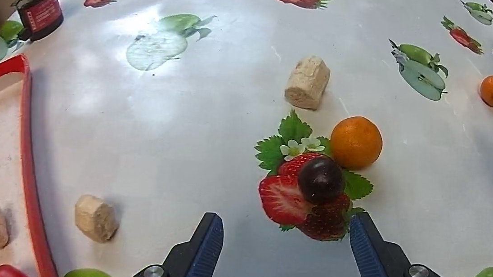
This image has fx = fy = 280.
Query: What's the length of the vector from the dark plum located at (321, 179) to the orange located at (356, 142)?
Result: 3.4 centimetres
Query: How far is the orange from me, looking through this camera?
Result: 16.9 centimetres
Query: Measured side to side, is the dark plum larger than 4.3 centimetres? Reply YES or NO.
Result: NO
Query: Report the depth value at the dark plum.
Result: 15.8 centimetres
